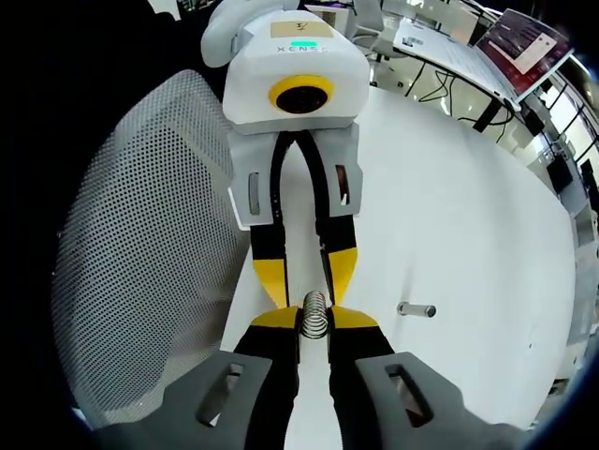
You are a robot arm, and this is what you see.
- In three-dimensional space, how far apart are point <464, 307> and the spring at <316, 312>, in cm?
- 23.2 cm
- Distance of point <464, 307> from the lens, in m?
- 0.189 m
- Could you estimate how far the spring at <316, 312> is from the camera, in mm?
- 109 mm
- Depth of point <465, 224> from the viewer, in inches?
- 9.1 in
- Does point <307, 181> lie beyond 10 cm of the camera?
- yes
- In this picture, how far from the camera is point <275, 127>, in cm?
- 10.6 cm
